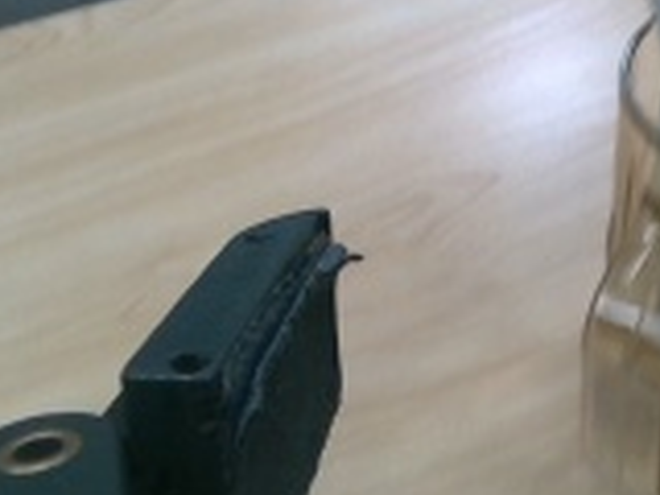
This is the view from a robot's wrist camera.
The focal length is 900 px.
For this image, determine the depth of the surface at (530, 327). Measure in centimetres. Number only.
26.4
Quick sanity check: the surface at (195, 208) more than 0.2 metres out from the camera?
Yes.
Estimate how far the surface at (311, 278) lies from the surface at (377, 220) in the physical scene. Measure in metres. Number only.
0.213
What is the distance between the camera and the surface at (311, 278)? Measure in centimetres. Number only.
9.3
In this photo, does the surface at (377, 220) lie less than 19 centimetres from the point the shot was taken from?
No.
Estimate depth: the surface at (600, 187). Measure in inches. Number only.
11.9
